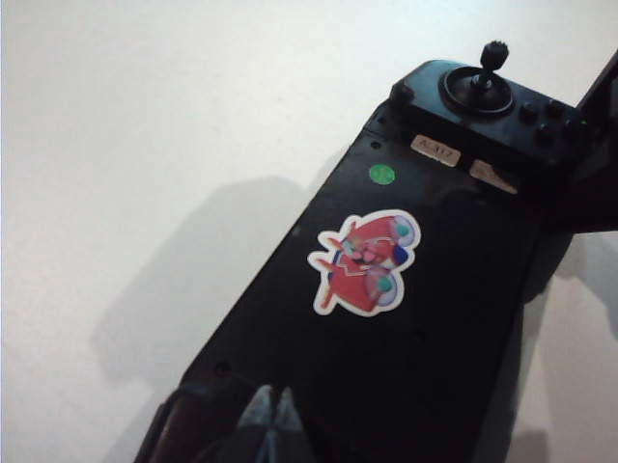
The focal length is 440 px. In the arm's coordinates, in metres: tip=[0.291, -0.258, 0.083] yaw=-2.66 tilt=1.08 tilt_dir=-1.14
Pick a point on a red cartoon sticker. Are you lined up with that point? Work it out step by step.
Red cartoon sticker: pixel (366, 263)
Where the gripper would land if it went straight down: (271, 442)
Error right in the image ≈ 0.028 m
Error up in the image ≈ 0.052 m
Image right, in the arm's axes = (cos(yaw), sin(yaw)) = (cos(-2.66), sin(-2.66)) = (-0.886, -0.463)
Image up, in the arm's axes = (-sin(yaw), cos(yaw)) = (0.463, -0.886)
Move = error right * image right + error up * image up = 0.028 * (-0.886, -0.463) + 0.052 * (0.463, -0.886) = (-0.001, -0.059) m
Goal = tip + move = (0.291, -0.258) + (-0.001, -0.059) = (0.290, -0.317) m
Length of the move = sqrt((-0.001)^2 + (-0.059)^2) = 0.059 m
Lined up (within 0.02 m)? 0.059 >= 0.02, so no
